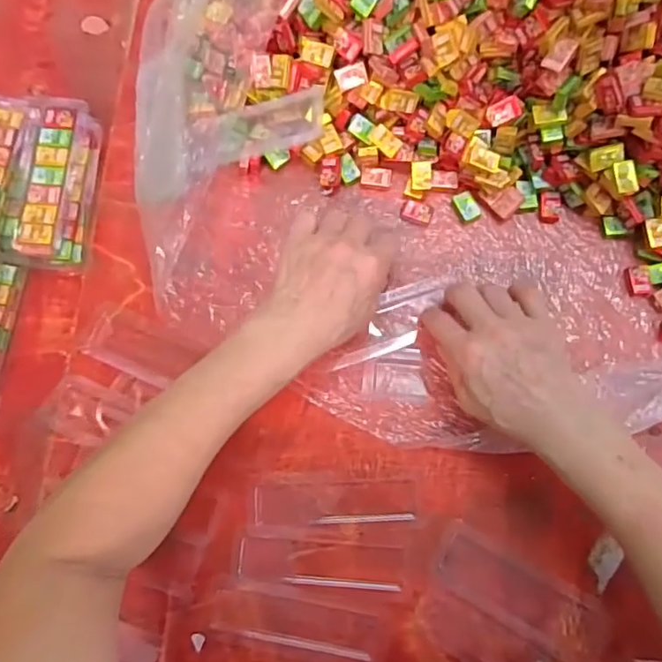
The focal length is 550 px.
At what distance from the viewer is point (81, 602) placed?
31.2cm

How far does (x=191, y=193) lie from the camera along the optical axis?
0.45 m

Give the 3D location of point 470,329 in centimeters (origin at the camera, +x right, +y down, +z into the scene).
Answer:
(10.3, 0.0, 39.5)

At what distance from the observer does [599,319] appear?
452 mm

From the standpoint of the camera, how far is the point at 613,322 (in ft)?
1.48

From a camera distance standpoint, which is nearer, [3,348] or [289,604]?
[289,604]

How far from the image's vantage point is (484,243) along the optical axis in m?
0.47

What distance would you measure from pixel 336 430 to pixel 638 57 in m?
0.37

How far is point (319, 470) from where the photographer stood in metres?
0.44

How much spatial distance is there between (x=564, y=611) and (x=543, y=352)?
0.665 feet

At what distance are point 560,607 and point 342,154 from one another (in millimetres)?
408

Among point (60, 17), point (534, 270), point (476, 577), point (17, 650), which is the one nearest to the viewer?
point (17, 650)

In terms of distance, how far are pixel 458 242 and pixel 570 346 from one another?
13.0cm

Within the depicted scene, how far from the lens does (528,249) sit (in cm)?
47.1

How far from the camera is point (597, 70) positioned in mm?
422

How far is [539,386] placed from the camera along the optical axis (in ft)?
1.20

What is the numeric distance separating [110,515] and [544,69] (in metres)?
0.44

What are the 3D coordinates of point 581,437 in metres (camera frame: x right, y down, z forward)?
(0.166, 0.070, 0.350)

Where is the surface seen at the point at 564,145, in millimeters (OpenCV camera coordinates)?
(197, -153, 452)

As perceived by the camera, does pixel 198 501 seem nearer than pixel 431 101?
Yes

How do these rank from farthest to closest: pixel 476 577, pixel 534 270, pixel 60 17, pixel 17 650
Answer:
pixel 60 17 → pixel 534 270 → pixel 476 577 → pixel 17 650

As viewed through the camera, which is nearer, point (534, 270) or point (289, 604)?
point (289, 604)

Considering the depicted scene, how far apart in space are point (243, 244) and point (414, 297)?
6.14 inches
